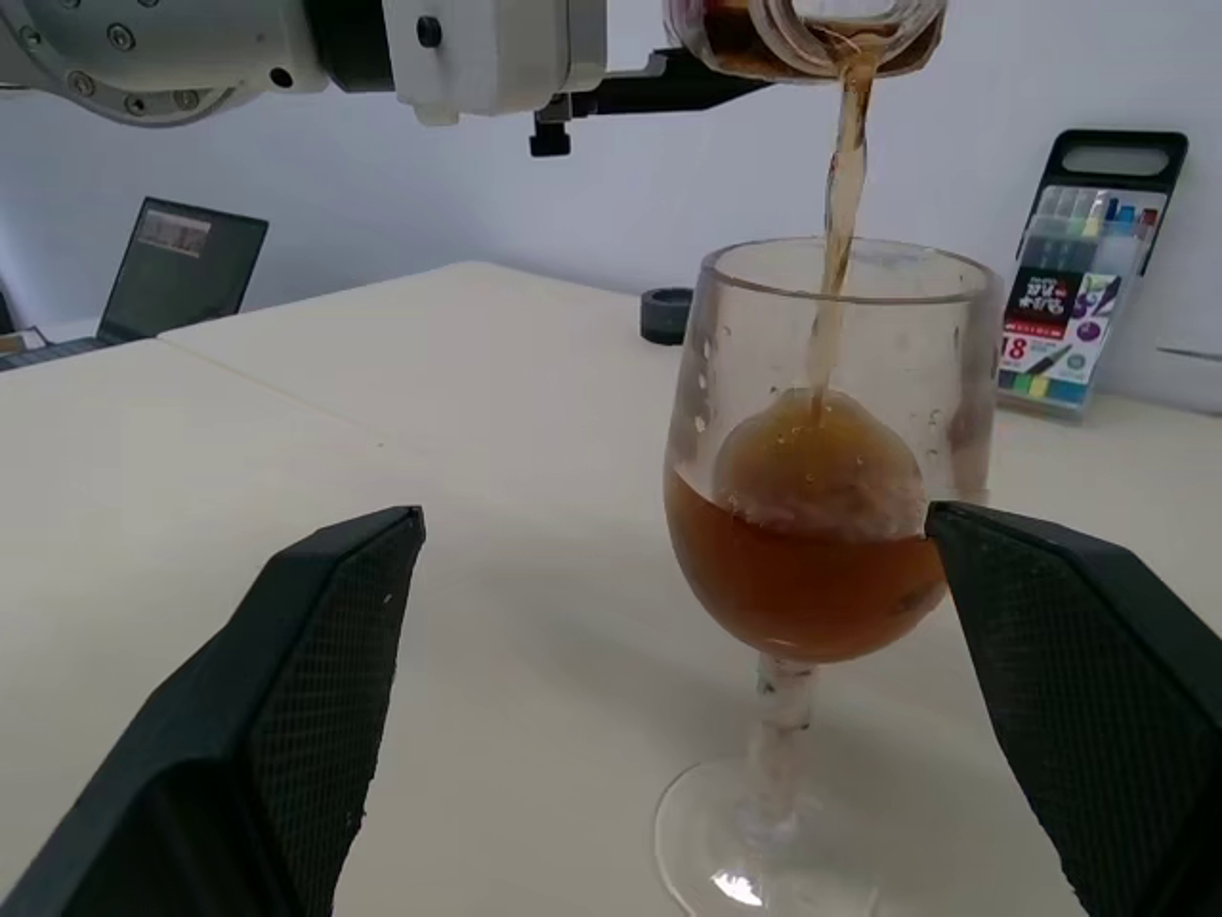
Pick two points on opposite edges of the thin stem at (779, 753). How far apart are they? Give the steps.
Actual size ≈ 1.8 cm
Opposite edges: (749, 749), (802, 756)
Size in pixels = √((802 - 749)² + (756 - 749)²) = 53 px
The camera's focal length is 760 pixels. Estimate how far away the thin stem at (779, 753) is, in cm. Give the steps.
Depth = focal length × actual size / size in pixels = 760 × 1.8 / 53 = 25.8 cm
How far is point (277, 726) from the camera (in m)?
0.06
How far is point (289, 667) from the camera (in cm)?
6.3
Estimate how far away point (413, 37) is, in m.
0.17
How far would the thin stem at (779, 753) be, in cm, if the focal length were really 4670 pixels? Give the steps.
Depth = focal length × actual size / size in pixels = 4670 × 1.8 / 53 = 158.6 cm
